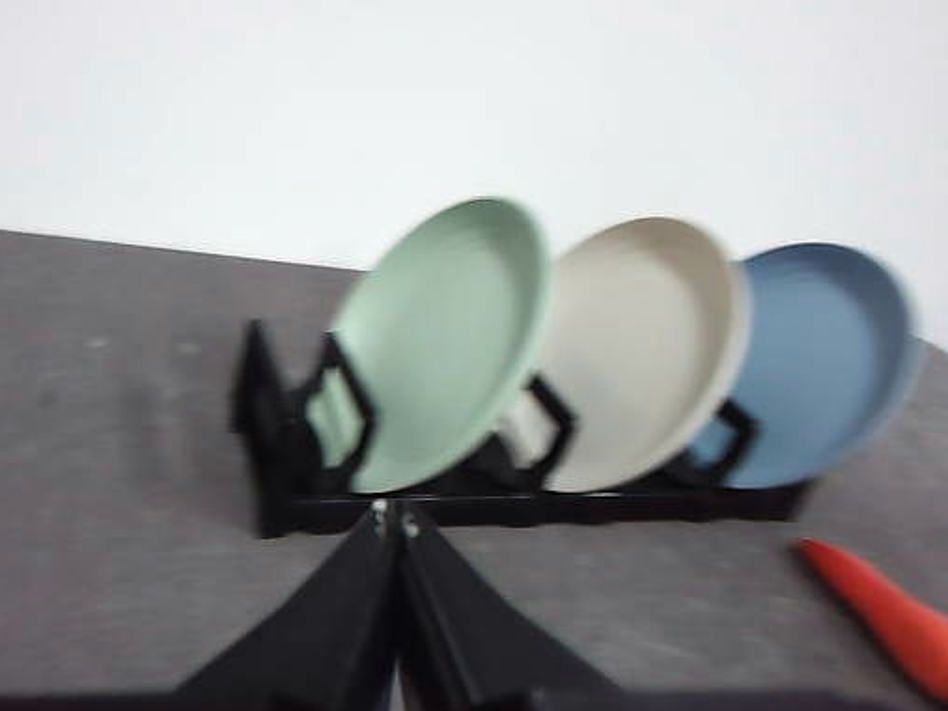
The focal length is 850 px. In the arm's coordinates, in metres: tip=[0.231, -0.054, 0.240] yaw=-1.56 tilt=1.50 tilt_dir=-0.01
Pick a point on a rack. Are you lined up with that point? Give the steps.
Rack: at (303, 497)
Going straight down, the gripper lands: below the image
Gap right in the image ≈ -0.007 m
Gap up in the image ≈ 0.295 m
Image right, in the arm's axes = (cos(yaw), sin(yaw)) = (cos(-1.56), sin(-1.56)) = (0.011, -1.000)
Image up, in the arm's axes = (-sin(yaw), cos(yaw)) = (1.000, 0.011)
Move = gap right * image right + gap up * image up = -0.007 * (0.011, -1.000) + 0.295 * (1.000, 0.011) = (0.295, 0.010) m
Target = tip + move = (0.231, -0.054) + (0.295, 0.010) = (0.526, -0.044) m
Length of the move = sqrt(0.295^2 + 0.010^2) = 0.295 m
Lined up (within 0.02 m)? 0.295 >= 0.02, so no
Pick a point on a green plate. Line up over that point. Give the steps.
Green plate: at (441, 329)
Going straight down, the gripper lands: below the image
Gap right in the image ≈ 0.058 m
Gap up in the image ≈ 0.383 m
Image right, in the arm's axes = (cos(yaw), sin(yaw)) = (cos(-1.56), sin(-1.56)) = (0.011, -1.000)
Image up, in the arm's axes = (-sin(yaw), cos(yaw)) = (1.000, 0.011)
Move = gap right * image right + gap up * image up = 0.058 * (0.011, -1.000) + 0.383 * (1.000, 0.011) = (0.384, -0.054) m
Target = tip + move = (0.231, -0.054) + (0.384, -0.054) = (0.615, -0.108) m
Length of the move = sqrt(0.384^2 + (-0.054)^2) = 0.388 m
Lined up to begin with (within 0.02 m)? 0.388 >= 0.02, so no
